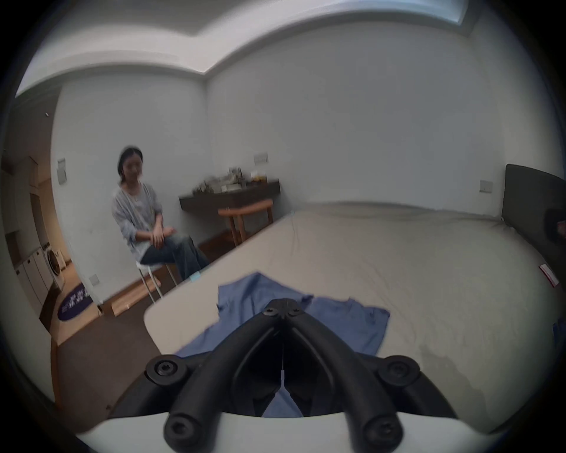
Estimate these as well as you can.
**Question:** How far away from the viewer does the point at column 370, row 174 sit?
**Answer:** approximately 121.7 centimetres

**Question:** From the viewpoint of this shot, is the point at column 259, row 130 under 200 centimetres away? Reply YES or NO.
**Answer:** YES

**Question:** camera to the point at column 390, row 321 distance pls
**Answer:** approximately 32.6 centimetres

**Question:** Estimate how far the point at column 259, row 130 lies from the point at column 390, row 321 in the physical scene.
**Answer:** approximately 181.8 centimetres

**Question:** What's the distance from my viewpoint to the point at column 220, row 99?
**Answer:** approximately 159.4 centimetres

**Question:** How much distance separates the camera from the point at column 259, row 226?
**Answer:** approximately 187.6 centimetres

